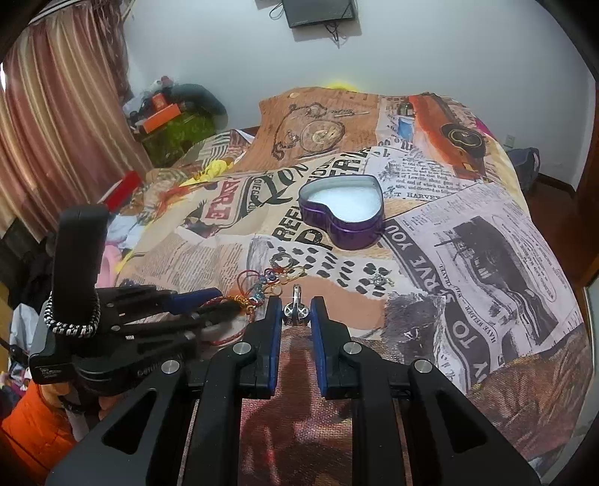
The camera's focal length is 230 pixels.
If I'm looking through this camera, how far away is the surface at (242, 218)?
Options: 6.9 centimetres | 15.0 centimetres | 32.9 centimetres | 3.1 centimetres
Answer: 32.9 centimetres
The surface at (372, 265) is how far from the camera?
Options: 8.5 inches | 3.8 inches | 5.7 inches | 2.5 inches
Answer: 8.5 inches
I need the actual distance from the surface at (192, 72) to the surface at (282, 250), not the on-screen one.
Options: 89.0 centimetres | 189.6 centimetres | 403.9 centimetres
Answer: 189.6 centimetres
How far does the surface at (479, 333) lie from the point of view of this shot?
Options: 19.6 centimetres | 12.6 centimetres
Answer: 12.6 centimetres
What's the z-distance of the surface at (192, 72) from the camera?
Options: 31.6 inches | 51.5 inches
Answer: 51.5 inches
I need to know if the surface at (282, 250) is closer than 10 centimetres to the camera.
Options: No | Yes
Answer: No
